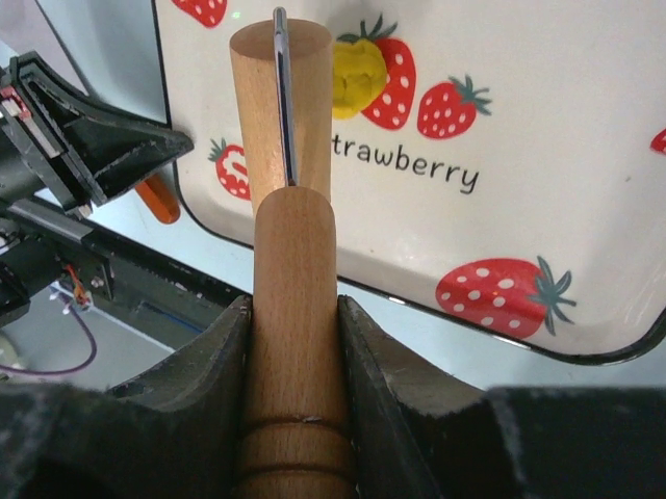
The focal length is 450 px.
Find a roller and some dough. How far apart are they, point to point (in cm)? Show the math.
Roller: at (258, 114), depth ~ 17.4 cm
Dough: at (359, 77), depth ~ 24.9 cm
Gap in the image plane ~ 6.6 cm
Depth gap = 24.9 - 17.4 = 7.5 cm
Total distance = sqrt(gap in the image plane**2 + depth gap**2) = sqrt(6.6**2 + 7.5**2) = 10.0 cm
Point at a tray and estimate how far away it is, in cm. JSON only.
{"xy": [580, 156], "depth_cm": 23.8}
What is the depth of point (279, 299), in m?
0.123
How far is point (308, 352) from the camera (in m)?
0.112
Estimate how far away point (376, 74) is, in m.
0.251
